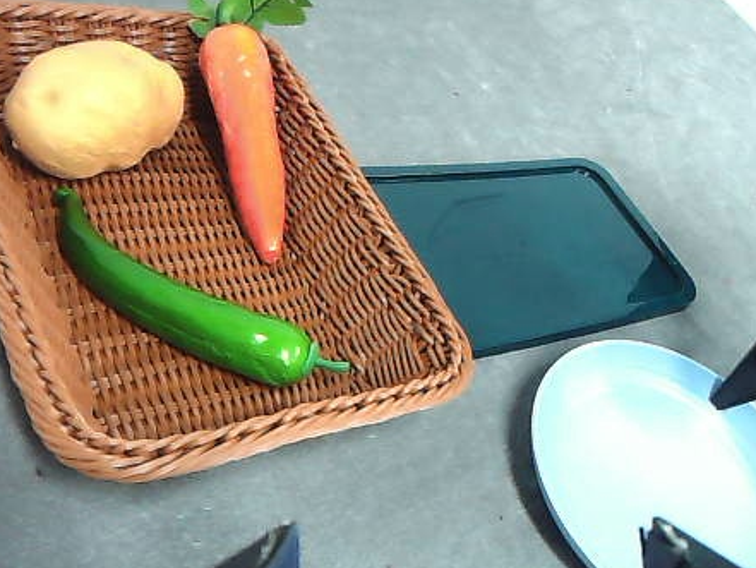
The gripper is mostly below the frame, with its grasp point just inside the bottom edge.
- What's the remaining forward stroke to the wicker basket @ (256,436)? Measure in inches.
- about 6.7 in
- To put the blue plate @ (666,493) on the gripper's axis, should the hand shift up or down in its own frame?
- down
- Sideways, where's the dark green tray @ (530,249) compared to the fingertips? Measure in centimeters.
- right: 4.1 cm
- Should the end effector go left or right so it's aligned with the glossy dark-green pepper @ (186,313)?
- left
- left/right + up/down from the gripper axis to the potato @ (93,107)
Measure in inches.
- left: 7.4 in and up: 2.6 in
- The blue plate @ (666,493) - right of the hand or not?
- yes
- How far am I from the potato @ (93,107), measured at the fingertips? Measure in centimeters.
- about 35.4 cm
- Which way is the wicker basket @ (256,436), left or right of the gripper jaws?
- left
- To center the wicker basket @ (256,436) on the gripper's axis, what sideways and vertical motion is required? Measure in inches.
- left: 3.4 in and down: 2.2 in
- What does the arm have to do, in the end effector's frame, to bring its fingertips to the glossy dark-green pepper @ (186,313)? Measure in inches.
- left: 5.2 in, down: 0.8 in and forward: 9.2 in
